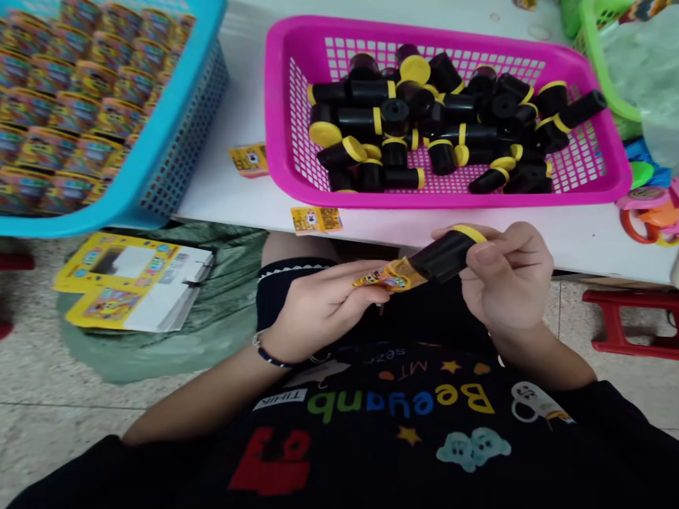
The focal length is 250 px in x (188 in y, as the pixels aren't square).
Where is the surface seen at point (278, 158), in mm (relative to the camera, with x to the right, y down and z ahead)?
(-44, -100, 229)

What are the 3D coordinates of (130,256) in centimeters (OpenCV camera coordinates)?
(-49.8, 1.0, 82.7)

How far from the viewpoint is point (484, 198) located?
0.639 ft

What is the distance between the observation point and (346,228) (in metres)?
0.303

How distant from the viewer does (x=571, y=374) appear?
186 mm

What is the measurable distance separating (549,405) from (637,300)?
1.129 m

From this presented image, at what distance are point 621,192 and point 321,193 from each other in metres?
0.292

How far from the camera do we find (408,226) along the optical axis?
29.3 cm

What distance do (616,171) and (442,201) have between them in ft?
0.671

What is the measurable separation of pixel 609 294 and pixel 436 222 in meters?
1.163

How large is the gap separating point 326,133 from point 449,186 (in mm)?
156

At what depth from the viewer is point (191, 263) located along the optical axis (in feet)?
2.638

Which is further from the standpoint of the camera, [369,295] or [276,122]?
[276,122]

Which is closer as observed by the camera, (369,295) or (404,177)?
(369,295)

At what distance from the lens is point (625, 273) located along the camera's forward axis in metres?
0.235

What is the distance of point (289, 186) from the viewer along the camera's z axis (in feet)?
0.727

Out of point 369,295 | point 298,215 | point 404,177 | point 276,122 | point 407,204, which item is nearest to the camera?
point 369,295

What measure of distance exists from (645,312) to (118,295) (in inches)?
79.96

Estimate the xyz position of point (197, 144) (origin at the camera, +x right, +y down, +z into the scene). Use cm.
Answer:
(-14.0, -15.1, 33.1)

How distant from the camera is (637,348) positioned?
0.647 meters

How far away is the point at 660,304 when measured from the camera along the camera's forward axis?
0.615 metres

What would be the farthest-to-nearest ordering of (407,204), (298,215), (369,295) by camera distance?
(298,215)
(407,204)
(369,295)
